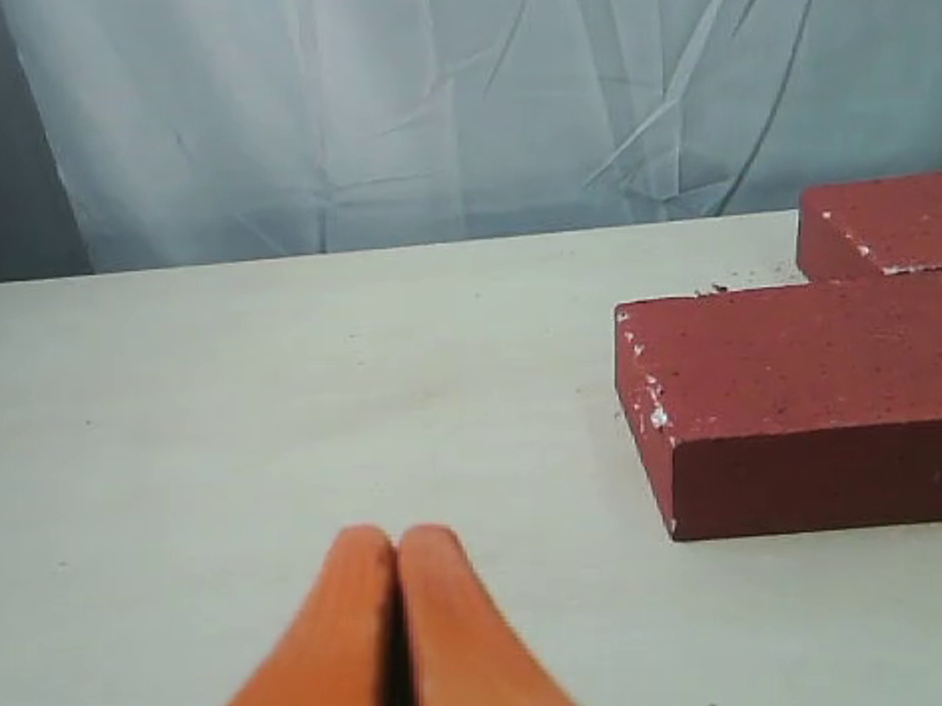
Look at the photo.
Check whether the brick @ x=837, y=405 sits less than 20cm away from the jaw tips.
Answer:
No
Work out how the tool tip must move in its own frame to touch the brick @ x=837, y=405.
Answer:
Right: 17.3cm, down: 8.5cm, forward: 24.8cm
